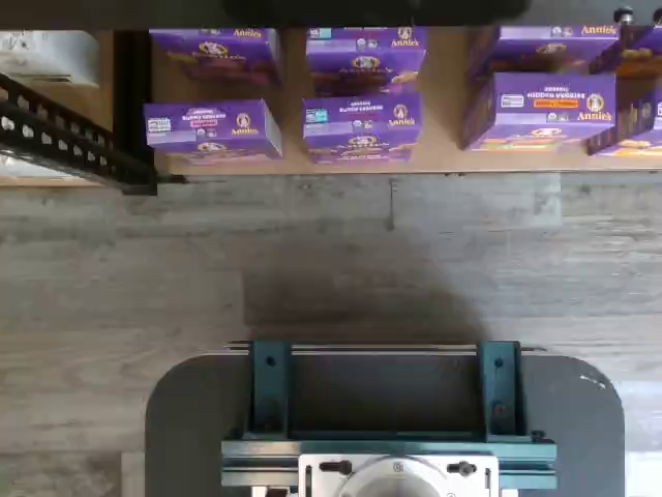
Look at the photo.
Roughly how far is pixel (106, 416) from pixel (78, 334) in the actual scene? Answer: 140 mm
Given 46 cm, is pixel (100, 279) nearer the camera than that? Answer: no
